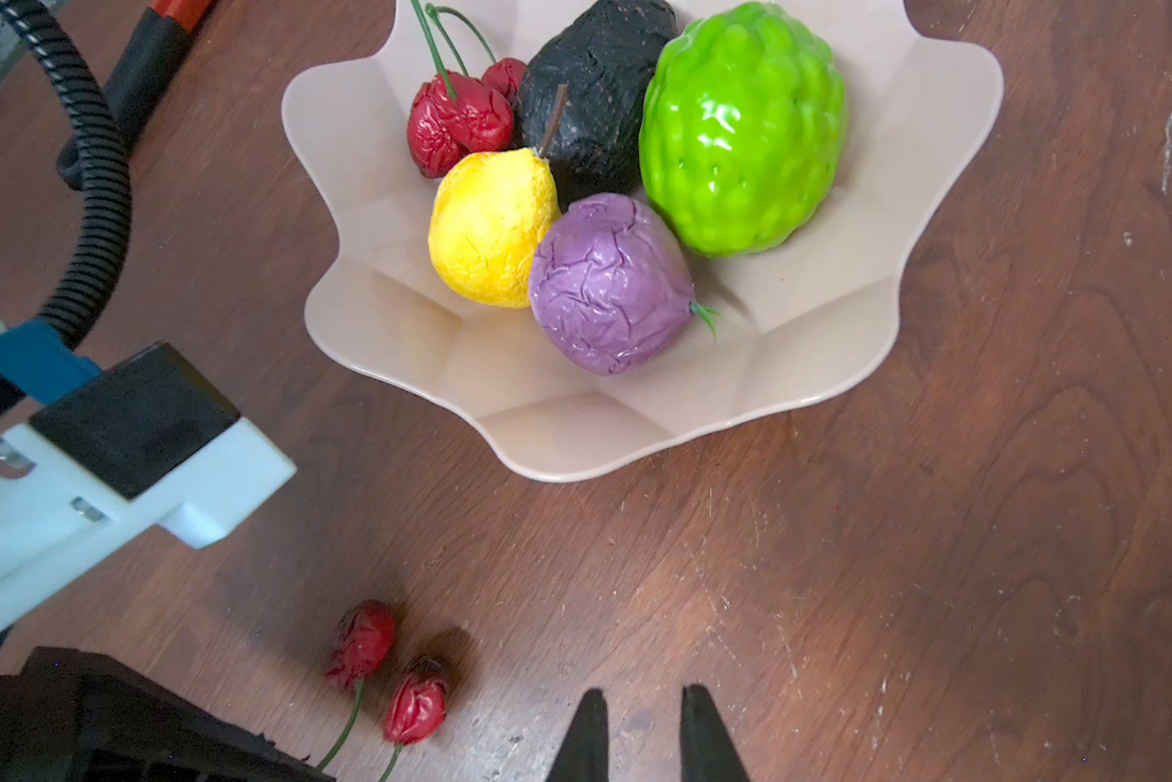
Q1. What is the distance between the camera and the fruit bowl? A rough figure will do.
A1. I'd estimate 18 cm.

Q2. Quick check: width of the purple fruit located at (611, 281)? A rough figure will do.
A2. About 5 cm, judging by the image.

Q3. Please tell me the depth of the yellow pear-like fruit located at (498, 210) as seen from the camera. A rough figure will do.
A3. Its depth is about 18 cm.

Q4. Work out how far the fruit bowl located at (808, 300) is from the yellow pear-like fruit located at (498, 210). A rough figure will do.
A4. Somewhere around 12 cm.

